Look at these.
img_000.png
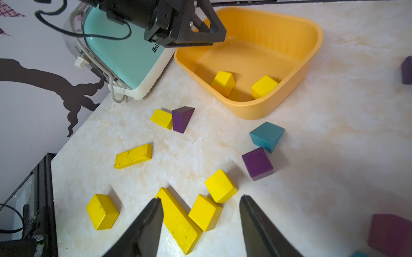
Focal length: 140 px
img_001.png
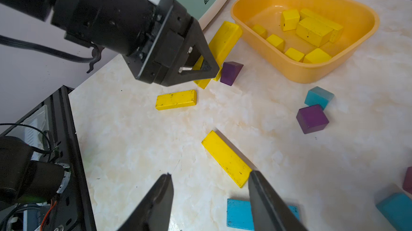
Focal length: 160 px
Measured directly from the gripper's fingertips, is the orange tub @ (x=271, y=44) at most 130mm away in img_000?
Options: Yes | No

No

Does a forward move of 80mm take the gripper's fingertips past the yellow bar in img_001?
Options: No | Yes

No

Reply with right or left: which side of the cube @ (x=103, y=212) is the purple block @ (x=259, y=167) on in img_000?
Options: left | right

right

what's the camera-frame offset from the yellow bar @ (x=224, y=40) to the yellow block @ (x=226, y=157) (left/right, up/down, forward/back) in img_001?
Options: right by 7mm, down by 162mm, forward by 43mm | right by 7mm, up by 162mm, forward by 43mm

right by 7mm, down by 162mm, forward by 43mm

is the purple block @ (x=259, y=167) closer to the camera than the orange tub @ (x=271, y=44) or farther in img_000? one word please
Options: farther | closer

closer

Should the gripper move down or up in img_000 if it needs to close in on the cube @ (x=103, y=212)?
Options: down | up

down

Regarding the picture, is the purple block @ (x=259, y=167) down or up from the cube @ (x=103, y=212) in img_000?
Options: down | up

up

